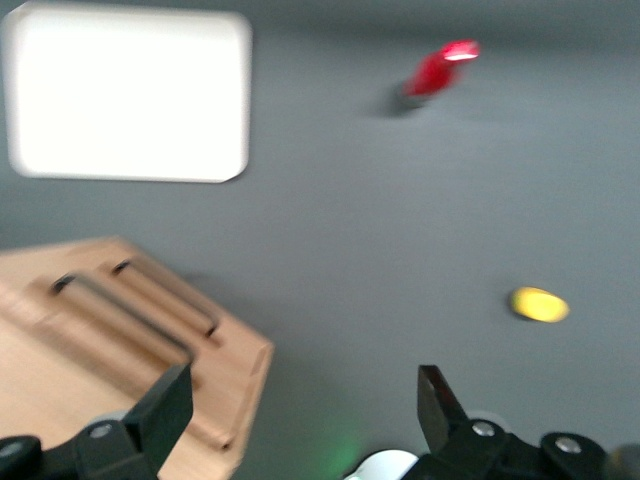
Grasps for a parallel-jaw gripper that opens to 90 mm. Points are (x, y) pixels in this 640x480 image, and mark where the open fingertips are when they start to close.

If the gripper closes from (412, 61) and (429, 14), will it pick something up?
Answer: No

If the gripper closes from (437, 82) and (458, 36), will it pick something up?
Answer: Yes

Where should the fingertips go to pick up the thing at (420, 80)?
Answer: [[423, 57], [474, 73]]

